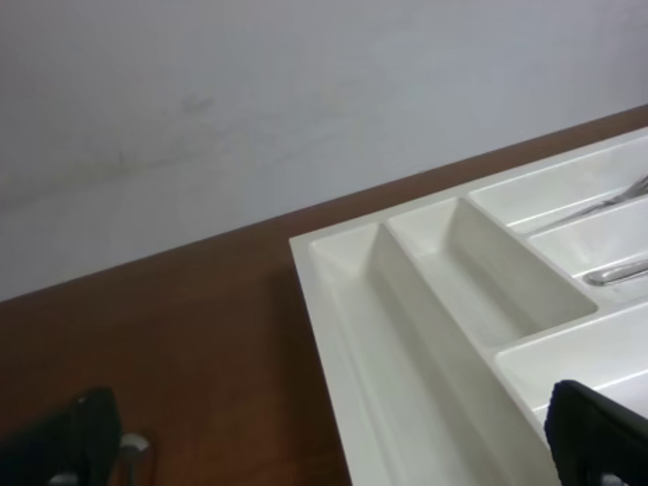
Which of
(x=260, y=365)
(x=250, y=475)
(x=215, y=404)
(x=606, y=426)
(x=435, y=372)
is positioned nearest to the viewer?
(x=606, y=426)

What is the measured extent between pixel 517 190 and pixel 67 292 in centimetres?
54.8

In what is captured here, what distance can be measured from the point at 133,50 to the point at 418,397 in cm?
47.0

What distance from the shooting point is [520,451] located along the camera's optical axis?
228 mm

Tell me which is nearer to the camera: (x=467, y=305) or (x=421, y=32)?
(x=467, y=305)

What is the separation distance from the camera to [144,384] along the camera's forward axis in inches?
15.34

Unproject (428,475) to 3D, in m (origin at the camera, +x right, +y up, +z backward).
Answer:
(0.060, -0.134, -0.257)

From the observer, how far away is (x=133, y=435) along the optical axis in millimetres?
328

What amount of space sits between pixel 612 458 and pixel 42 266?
0.665 m

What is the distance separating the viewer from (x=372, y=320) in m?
0.387

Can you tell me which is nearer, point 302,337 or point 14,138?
point 302,337

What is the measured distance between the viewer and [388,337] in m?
0.365

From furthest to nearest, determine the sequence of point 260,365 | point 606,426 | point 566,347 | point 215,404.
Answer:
point 260,365 → point 215,404 → point 566,347 → point 606,426

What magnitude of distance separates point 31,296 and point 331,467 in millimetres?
507

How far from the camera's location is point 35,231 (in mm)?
575

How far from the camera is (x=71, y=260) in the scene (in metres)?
0.599

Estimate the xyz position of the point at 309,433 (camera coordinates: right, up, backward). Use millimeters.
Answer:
(-10, -128, -303)

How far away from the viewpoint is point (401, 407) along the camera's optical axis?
30.3cm

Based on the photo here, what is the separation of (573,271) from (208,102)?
0.432 metres

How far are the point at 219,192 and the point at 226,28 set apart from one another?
0.195m

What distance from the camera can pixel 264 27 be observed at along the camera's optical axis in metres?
0.524

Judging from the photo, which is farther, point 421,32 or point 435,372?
point 421,32

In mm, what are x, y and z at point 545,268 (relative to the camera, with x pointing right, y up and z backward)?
(158, -18, -317)
